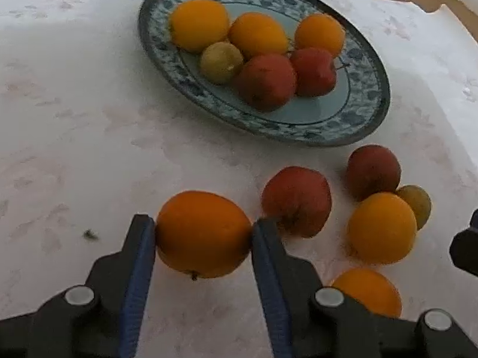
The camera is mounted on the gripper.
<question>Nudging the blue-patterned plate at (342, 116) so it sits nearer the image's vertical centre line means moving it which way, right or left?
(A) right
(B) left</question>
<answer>B</answer>
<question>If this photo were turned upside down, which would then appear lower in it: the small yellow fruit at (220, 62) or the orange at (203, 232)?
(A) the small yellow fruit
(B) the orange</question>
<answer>A</answer>
